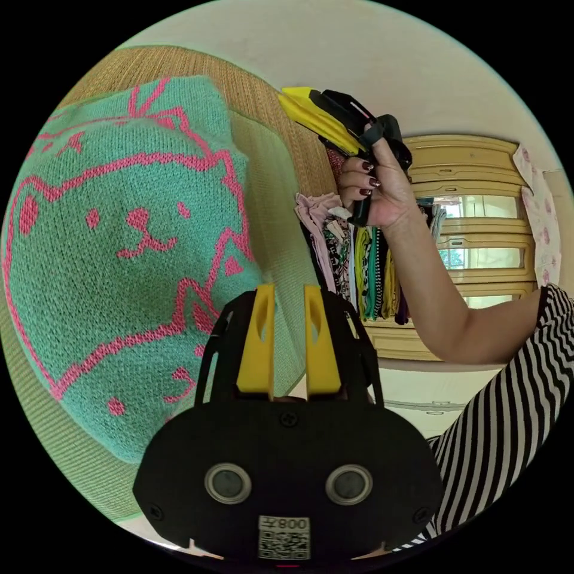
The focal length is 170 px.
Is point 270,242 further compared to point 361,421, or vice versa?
point 270,242

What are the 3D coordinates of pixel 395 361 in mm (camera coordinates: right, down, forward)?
(1094, 729, 1462)

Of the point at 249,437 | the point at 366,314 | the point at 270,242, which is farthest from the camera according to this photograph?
the point at 366,314

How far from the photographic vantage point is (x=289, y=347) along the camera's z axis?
0.427 metres

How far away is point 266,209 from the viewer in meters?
0.365

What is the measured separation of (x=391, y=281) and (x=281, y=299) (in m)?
0.345

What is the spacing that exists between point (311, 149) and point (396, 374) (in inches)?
77.25

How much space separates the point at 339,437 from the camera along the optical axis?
0.040m

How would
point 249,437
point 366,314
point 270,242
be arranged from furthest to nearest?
point 366,314 > point 270,242 > point 249,437

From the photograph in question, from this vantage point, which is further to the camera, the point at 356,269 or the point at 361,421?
the point at 356,269

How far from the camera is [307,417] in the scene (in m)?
0.047

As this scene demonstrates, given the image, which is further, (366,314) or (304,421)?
(366,314)

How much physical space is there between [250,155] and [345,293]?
0.502 m

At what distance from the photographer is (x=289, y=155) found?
1.481ft

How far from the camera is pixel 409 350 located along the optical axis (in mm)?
1369

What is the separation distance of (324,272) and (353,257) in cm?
10.7

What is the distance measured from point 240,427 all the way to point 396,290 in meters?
0.556

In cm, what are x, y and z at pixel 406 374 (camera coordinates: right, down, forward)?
(117.5, 84.3, 134.2)

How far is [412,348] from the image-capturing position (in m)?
1.347

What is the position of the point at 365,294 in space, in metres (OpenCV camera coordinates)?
(0.252, 0.011, 0.531)

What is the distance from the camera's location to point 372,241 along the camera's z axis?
47.6 centimetres

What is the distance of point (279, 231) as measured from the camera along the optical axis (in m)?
0.405

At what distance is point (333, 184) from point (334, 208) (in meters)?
0.312
